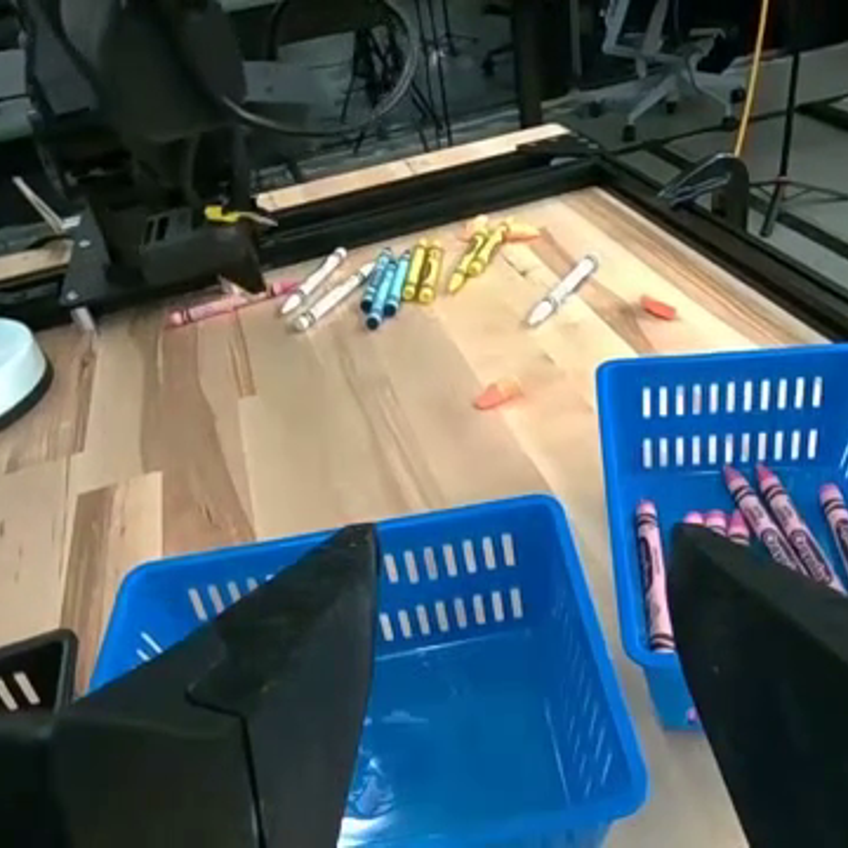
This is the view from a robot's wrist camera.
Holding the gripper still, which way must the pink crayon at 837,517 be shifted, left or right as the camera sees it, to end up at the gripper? left
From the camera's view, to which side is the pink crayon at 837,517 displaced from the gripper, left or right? right
